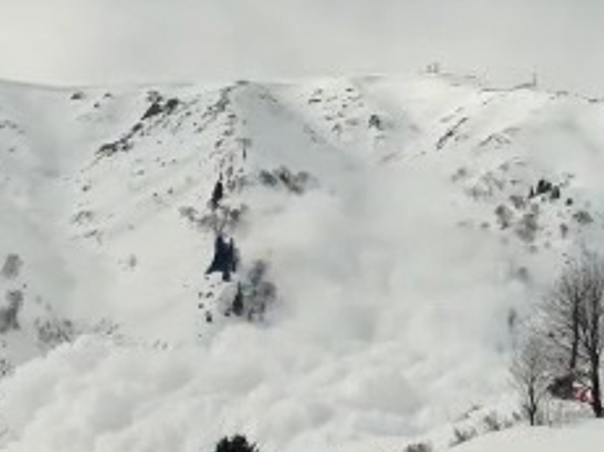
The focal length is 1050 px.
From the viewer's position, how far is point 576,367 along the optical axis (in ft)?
192

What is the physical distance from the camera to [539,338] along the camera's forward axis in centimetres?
5933

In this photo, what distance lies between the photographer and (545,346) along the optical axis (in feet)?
192

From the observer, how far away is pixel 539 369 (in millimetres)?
53967

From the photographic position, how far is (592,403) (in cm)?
5871

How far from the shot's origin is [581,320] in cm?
5667

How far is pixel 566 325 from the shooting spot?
5858 cm

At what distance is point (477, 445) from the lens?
43.9 m

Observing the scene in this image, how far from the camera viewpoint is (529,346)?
5645cm
